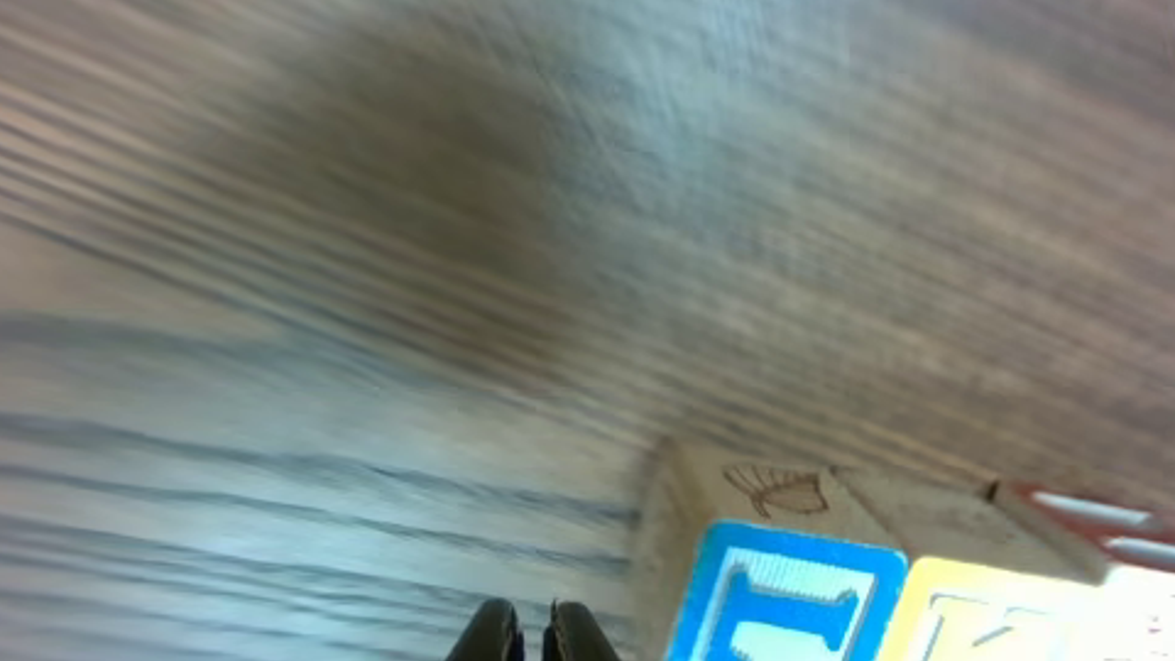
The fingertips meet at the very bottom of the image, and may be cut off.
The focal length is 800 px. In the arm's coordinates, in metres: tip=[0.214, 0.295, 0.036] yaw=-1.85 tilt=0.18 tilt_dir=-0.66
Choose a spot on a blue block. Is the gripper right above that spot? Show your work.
Blue block: pixel (794, 593)
Where the gripper would land: (512, 493)
Error right in the image ≈ 0.037 m
Error up in the image ≈ -0.002 m
Image right, in the arm's axes = (cos(yaw), sin(yaw)) = (cos(-1.85), sin(-1.85)) = (-0.276, -0.961)
Image up, in the arm's axes = (-sin(yaw), cos(yaw)) = (0.961, -0.276)
Move = error right × image right + error up × image up = 0.037 × (-0.276, -0.961) + (-0.002) × (0.961, -0.276) = (-0.012, -0.035) m
New position = tip + move = (0.214, 0.295) + (-0.012, -0.035) = (0.202, 0.260) m
Length of the move = √((-0.012)² + (-0.035)²) = 0.037 m
Lined up (within 0.02 m)? 0.037 ≥ 0.02, so no
